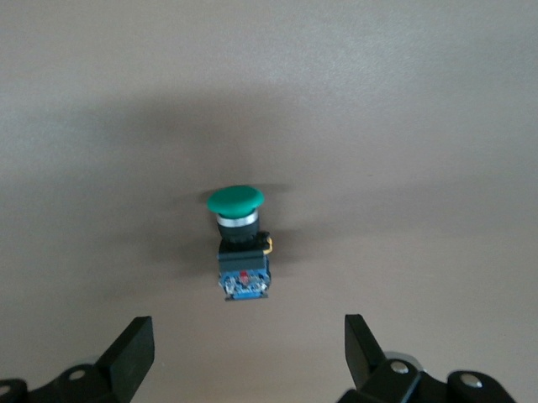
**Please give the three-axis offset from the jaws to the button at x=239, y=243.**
Left 1.0 centimetres; up 2.5 centimetres; forward 6.2 centimetres.

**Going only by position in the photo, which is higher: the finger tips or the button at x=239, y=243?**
The button at x=239, y=243.

